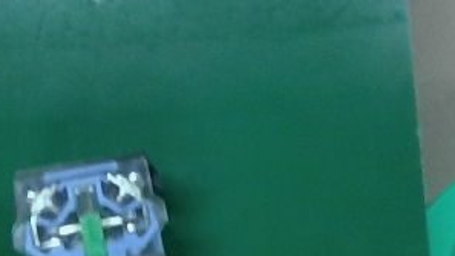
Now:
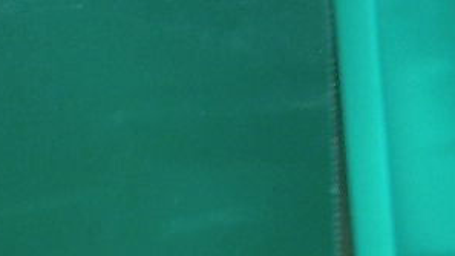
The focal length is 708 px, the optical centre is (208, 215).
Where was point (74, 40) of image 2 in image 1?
out of view
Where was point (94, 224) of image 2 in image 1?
out of view
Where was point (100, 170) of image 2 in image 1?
out of view
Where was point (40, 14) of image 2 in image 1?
out of view
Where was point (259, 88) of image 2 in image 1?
out of view
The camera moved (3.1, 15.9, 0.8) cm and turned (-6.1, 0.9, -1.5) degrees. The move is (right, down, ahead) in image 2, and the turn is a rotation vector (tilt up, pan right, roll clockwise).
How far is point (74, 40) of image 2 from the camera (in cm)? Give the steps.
In image 1: out of view, so can't triangulate
Estimated depth ~ 20.0 cm
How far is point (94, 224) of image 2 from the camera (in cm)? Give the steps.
In image 1: out of view, so can't triangulate
Estimated depth ~ 20.7 cm
